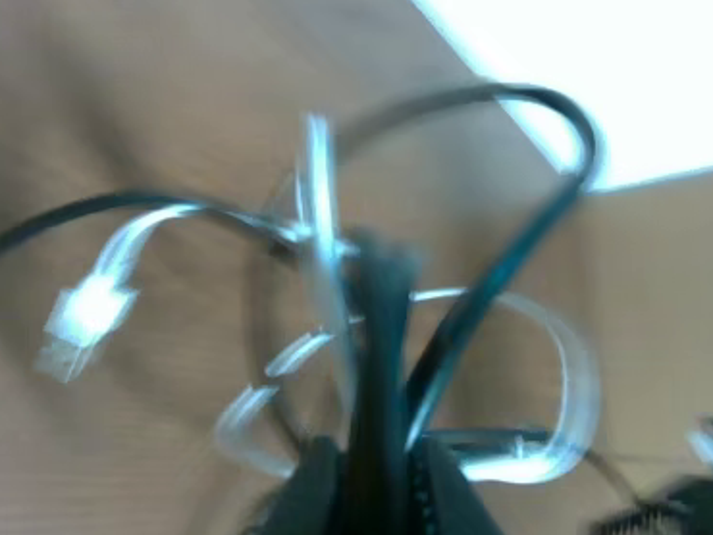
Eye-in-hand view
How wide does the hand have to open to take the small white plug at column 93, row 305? 2.1 centimetres
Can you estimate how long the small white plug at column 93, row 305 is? 4.2 centimetres
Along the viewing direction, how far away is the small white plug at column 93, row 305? 24.5 centimetres
